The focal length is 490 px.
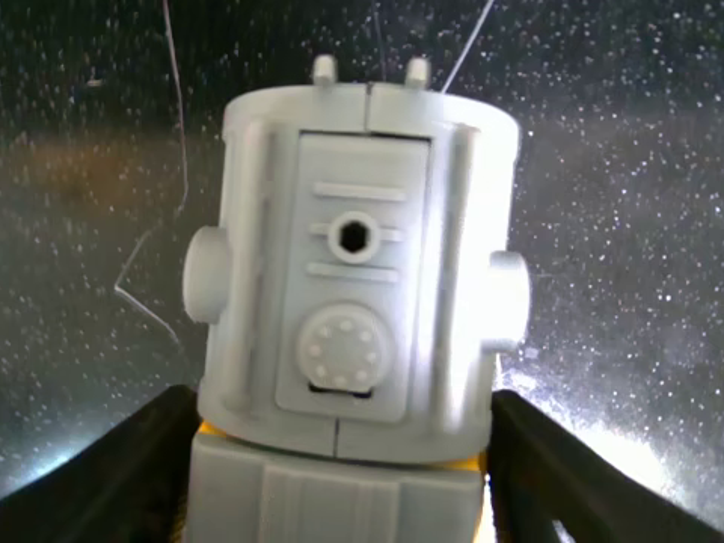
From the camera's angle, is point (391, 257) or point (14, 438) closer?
point (391, 257)

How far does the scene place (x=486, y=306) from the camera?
6.7 cm

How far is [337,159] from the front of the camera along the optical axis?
66 mm

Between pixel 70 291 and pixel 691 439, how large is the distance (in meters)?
0.172

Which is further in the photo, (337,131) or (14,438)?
(14,438)

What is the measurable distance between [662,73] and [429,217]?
0.111 meters

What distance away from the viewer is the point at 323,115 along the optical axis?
2.59 inches

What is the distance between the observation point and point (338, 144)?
2.59 inches

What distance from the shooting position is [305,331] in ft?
0.211

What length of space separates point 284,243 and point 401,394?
2.5cm

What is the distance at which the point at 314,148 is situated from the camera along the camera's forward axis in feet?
0.216

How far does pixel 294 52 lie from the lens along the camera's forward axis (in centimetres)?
13.6

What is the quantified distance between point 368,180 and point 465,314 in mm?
22

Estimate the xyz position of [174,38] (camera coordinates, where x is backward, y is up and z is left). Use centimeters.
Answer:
(-13.6, 6.7, 5.4)

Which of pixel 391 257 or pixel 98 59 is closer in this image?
pixel 391 257

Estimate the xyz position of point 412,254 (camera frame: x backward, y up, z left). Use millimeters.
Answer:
(-65, 2, -6)

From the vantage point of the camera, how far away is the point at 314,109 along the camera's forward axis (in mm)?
66

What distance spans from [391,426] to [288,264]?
0.026 metres

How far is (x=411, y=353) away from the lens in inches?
2.58

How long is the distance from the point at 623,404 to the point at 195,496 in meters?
0.113

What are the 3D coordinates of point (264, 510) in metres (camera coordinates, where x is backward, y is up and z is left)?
(-0.065, -0.033, 0.013)
